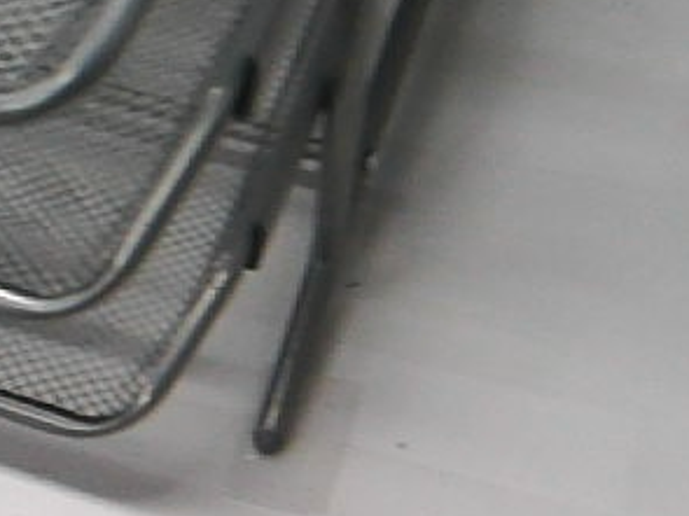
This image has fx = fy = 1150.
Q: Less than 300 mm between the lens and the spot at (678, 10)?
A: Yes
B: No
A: B: No
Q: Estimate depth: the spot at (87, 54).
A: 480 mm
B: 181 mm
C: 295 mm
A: B: 181 mm
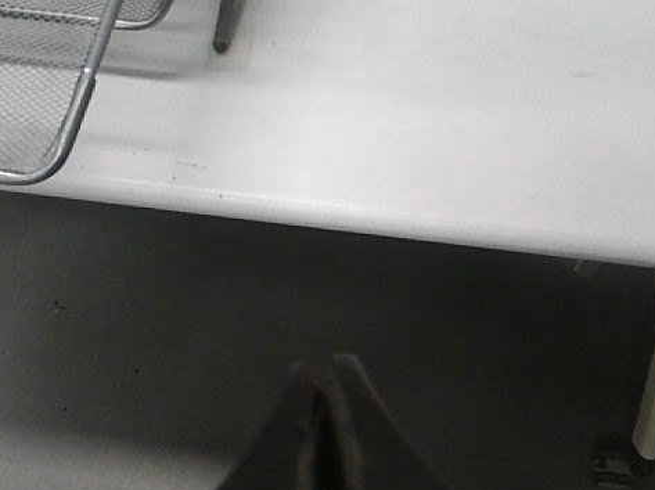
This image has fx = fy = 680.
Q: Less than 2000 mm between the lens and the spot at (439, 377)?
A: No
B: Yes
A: B: Yes
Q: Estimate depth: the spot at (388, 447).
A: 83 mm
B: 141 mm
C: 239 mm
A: A: 83 mm
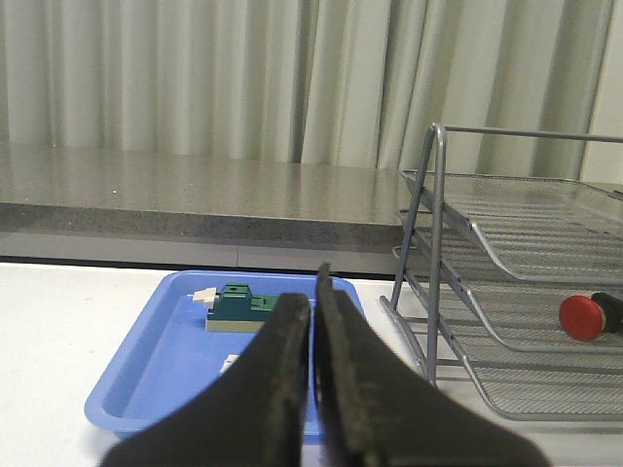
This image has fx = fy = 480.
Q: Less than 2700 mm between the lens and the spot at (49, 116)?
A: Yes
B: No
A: A: Yes
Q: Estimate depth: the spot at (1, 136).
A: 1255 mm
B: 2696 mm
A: A: 1255 mm
